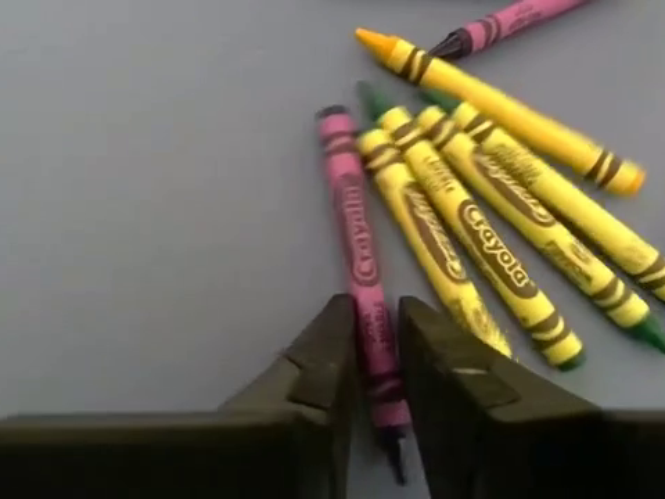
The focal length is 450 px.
Operator: What distance is there between the thin magenta paper-wrapped crayon at (358, 264) and point (480, 320), in centimeters? Roughly is fine. Say it as you would aloud.
Robot: Three centimetres
Operator: What's the z-distance of point (333, 368) from the camera, in centimeters? Roughly is fine. Say it as you would aloud.
Robot: Seven centimetres
Operator: What's the distance from my viewpoint to point (115, 169), in centimeters? Roughly is fine. Say it as you would aloud.
Robot: Ten centimetres
Operator: How much more distant from the viewpoint is point (297, 94) than point (538, 381), in centimeters? Roughly is fine. Say it as you would aloud.
Robot: Five centimetres
Operator: Depth to the yellow crayons at (493, 228), please. (in centimeters) Roughly is fine. Say it as you would aloud.
Robot: Eleven centimetres
Operator: Which has the larger depth value, point (618, 133) or the thin magenta paper-wrapped crayon at (358, 264)?
Robot: Point (618, 133)
Operator: Please report the distance between the lens and point (564, 155). (in centimeters) Roughly is fine. Say it as you would aloud.
Robot: Eleven centimetres
Operator: Checking: how far is point (480, 320) from my camera right now, in centimeters? Roughly is fine. Say it as you would aloud.
Robot: Ten centimetres
